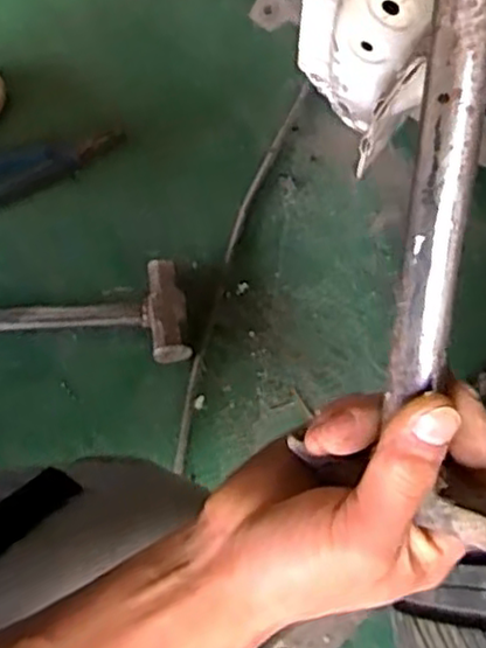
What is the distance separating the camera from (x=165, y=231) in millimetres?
920

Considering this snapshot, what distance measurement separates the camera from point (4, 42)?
100.3cm

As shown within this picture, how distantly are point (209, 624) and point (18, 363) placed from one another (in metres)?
0.575

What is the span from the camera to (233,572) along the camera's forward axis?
12.63 inches

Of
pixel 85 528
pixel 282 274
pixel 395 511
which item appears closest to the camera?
pixel 395 511

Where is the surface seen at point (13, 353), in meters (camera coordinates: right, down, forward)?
(-0.244, 0.030, 0.849)

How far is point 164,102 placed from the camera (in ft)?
3.199

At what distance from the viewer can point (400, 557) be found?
1.011ft

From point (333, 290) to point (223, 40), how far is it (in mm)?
367

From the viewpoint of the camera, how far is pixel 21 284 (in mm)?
891

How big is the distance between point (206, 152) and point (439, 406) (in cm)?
71.6

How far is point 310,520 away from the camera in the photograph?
0.303 m

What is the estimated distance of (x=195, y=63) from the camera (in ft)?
3.268

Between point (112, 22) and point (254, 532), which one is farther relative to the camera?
point (112, 22)

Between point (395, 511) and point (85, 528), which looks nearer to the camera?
point (395, 511)

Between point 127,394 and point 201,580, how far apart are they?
52.3 cm

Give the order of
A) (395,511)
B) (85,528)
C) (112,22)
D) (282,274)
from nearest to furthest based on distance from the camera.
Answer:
(395,511) < (85,528) < (282,274) < (112,22)

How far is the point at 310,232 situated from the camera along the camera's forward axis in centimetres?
93.3

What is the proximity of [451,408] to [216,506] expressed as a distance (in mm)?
113

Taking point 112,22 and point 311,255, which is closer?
point 311,255

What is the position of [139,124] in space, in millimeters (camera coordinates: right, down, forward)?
(-126, -244, 965)

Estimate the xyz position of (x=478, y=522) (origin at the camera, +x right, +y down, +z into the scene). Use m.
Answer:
(0.086, 0.072, 0.294)

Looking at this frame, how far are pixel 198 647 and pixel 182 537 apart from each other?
0.150 feet
